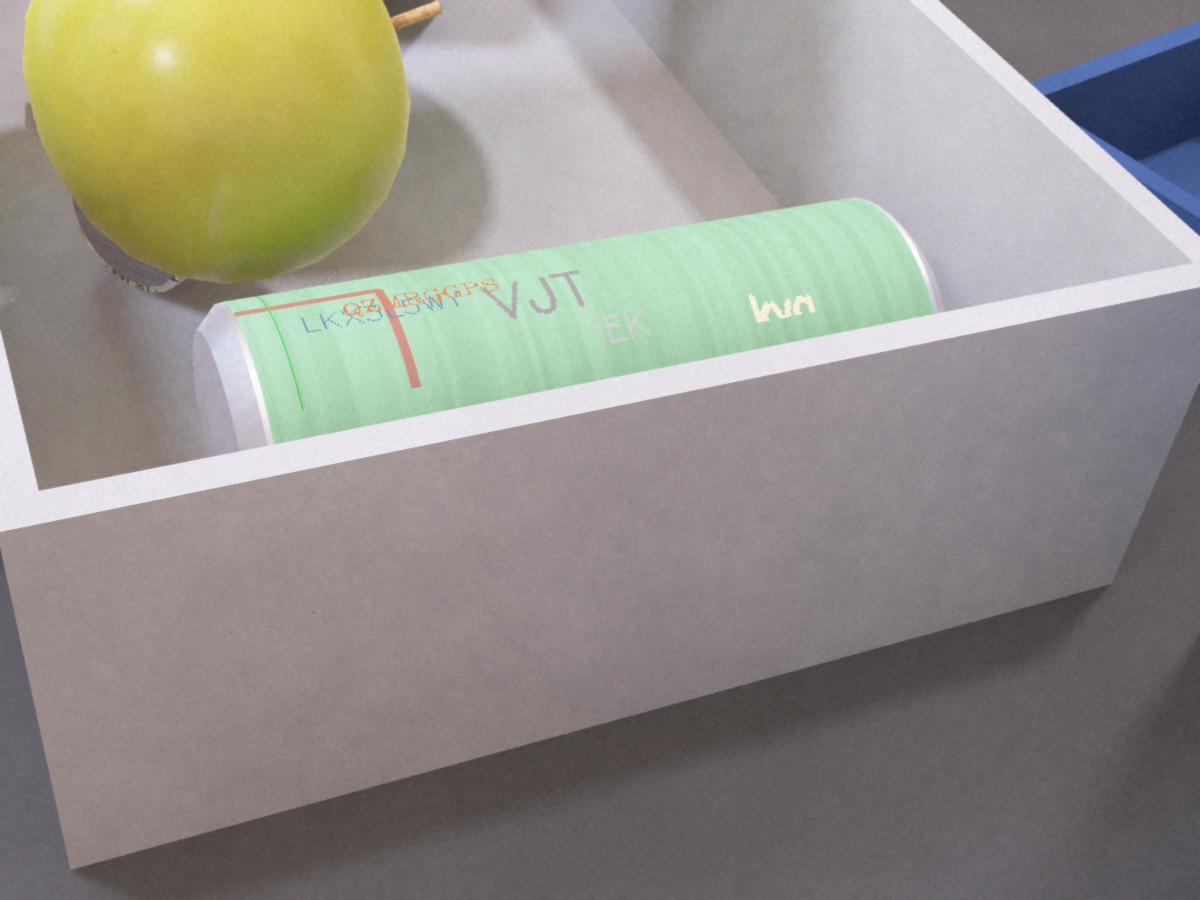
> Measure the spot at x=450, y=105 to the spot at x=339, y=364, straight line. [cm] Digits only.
17.7
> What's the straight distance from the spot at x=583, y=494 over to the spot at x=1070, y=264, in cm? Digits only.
11.7
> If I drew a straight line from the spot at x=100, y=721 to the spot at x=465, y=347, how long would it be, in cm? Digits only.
8.5
